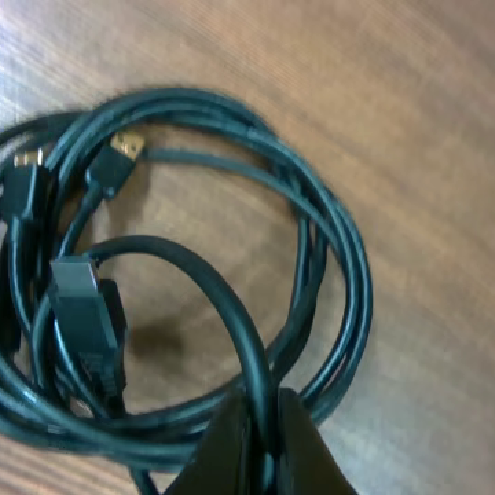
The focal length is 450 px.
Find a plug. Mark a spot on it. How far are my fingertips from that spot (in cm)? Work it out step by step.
Where the fingertips would meet: at (262, 410), depth ≈ 9.5 cm
Plug: at (85, 300), depth ≈ 13.5 cm
Forward = object depth - fingertip depth = 13.5 - 9.5 = 4.0 cm
Right of the fingertips ≈ -5.4 cm
Down from the fingertips ≈ -1.8 cm
Total distance = √(forward² + right² + down²) = √(4.0² + (-5.4)² + (-1.8)²) = 7.0 cm
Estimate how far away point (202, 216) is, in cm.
20.3
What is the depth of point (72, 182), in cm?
17.4
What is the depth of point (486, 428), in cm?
22.9
